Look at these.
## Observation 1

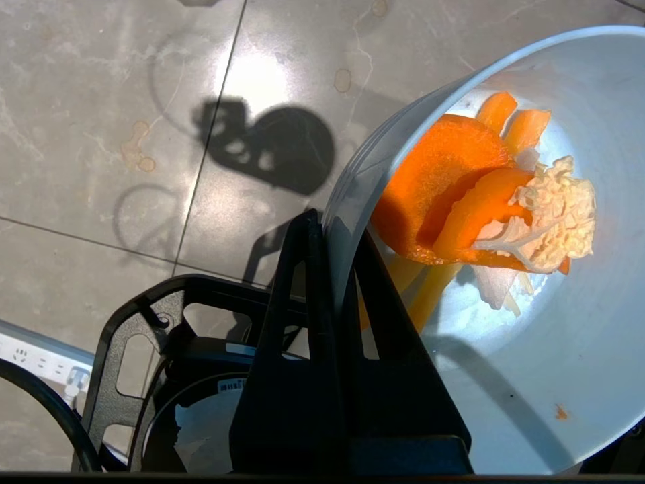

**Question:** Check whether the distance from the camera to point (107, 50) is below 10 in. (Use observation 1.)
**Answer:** No.

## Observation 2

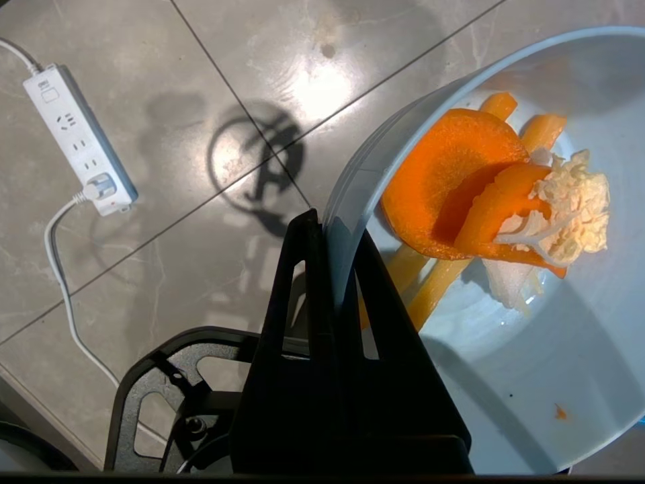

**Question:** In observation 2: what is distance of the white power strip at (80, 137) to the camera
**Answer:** 23.5 in.

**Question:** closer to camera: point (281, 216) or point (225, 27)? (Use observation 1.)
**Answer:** I'd say point (225, 27).

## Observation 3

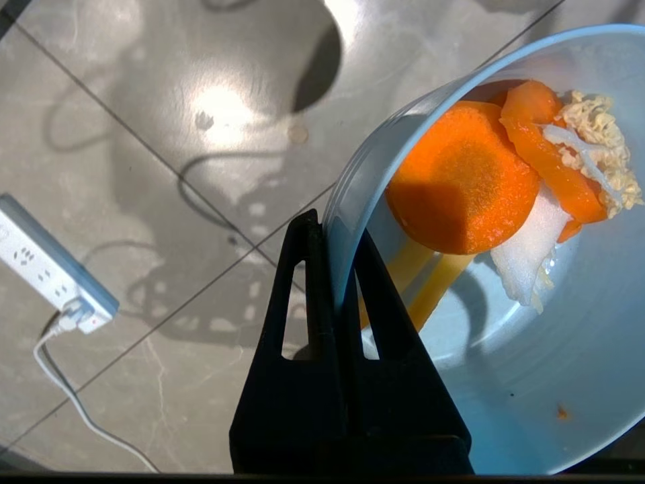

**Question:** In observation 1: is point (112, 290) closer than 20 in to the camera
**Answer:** No.

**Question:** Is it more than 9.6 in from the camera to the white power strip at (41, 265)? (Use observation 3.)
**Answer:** Yes.

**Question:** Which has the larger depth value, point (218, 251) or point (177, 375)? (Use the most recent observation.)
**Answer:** Point (177, 375) is deeper.

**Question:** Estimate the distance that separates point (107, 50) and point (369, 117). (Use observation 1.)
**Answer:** Estimated: 15.8 in.

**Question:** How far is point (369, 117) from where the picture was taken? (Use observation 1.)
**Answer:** Around 27.6 in.

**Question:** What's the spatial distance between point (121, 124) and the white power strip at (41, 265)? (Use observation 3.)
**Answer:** They're about 8.7 in apart.

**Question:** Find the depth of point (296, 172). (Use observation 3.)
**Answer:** 22.2 in or so.

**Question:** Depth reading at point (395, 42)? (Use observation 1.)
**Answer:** I'd estimate 26.5 in.

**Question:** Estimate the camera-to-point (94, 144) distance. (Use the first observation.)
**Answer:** 25.0 in from the camera.

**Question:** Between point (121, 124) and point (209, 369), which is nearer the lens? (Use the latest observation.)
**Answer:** That would be point (121, 124).

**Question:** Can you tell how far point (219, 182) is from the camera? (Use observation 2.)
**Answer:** Looks like 26.4 in.

